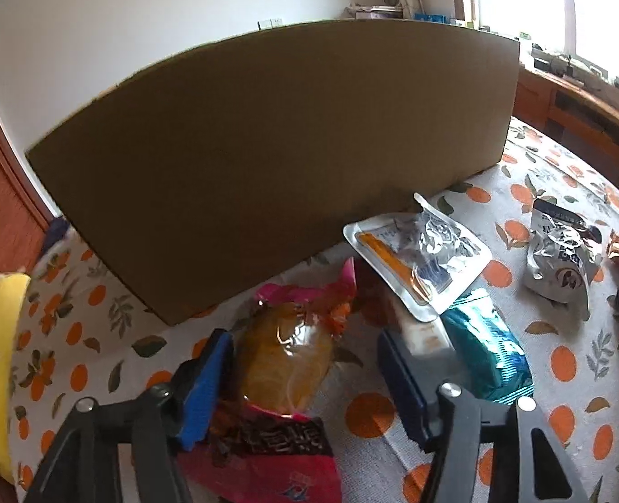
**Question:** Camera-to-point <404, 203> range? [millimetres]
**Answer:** 174 millimeters

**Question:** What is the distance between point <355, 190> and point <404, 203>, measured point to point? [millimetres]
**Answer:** 49 millimeters

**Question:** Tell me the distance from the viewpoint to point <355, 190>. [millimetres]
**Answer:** 143 millimeters

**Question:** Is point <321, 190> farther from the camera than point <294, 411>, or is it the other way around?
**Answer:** point <321, 190>

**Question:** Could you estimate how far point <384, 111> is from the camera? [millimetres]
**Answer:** 116 millimeters

